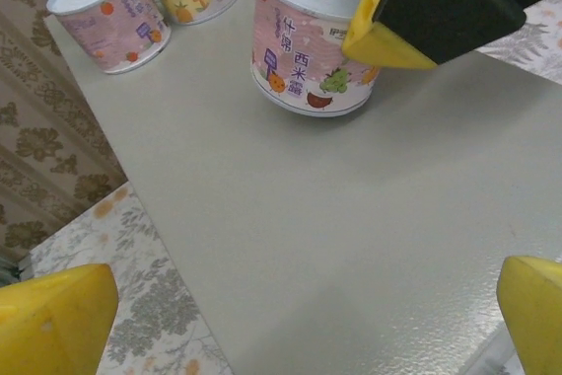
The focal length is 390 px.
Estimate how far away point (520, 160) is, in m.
0.177
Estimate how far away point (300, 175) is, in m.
0.208
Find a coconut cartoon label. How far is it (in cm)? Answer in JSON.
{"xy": [301, 68], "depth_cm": 18.8}
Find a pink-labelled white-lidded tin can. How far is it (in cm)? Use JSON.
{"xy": [105, 7], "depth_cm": 28.7}
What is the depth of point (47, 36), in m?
0.567
